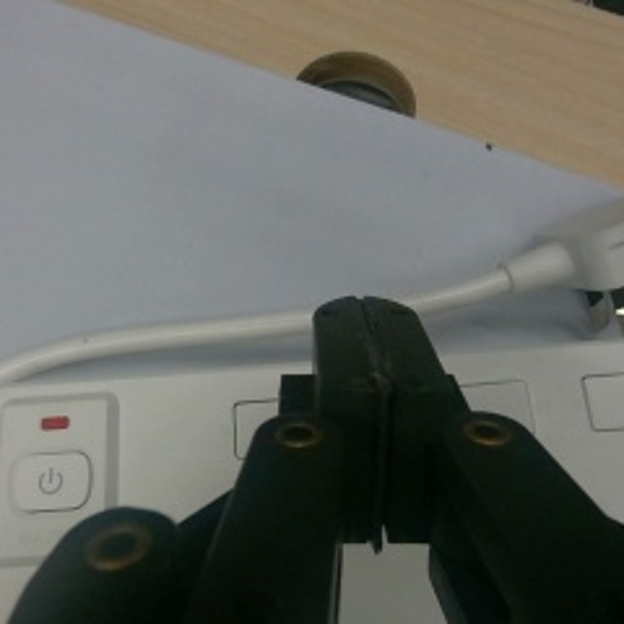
**Would pushing the power button near (x=50, y=479) to the right, as seen from the camera, move it toward the plug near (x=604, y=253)?**
Yes

**If someone pokes the left side of the plug from the camera's perspective, does it slide closer or farther with respect to the power button near (x=50, y=479)?**
Farther

